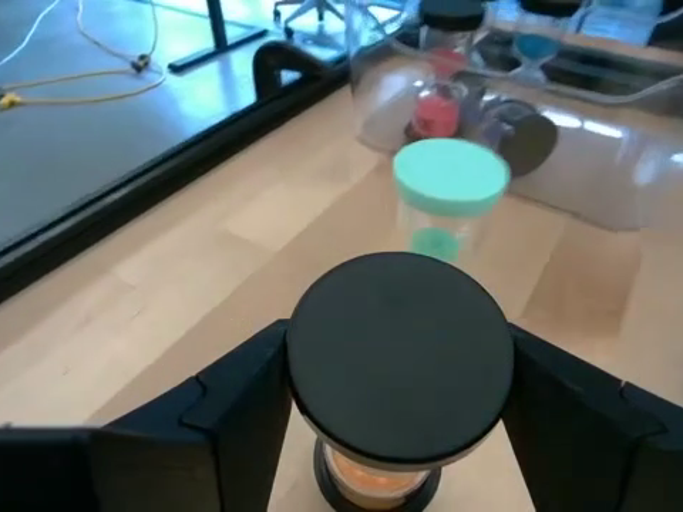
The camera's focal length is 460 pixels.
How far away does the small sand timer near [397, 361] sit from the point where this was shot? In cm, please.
roughly 9.2 cm
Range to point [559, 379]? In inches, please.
roughly 3.0 in
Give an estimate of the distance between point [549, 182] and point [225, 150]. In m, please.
roughly 0.236 m
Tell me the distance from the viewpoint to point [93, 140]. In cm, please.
roughly 203.7 cm
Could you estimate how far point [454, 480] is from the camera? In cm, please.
roughly 18.7 cm
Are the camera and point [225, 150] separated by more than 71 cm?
no
